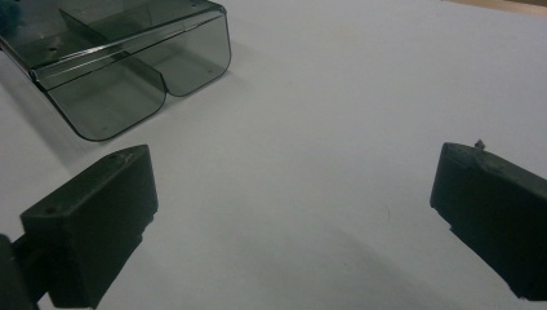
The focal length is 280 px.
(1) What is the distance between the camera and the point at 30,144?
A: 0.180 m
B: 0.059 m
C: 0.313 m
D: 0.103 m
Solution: A
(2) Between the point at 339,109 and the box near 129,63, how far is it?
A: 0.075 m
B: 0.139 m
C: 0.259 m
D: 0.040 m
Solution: B
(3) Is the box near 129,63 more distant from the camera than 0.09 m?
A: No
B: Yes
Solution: B
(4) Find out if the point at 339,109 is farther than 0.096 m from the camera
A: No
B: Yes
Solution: B
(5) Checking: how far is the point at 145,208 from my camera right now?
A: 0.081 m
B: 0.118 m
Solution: A
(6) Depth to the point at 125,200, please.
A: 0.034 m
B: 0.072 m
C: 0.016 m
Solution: B
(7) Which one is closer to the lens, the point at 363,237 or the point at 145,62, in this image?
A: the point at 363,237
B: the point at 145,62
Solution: A
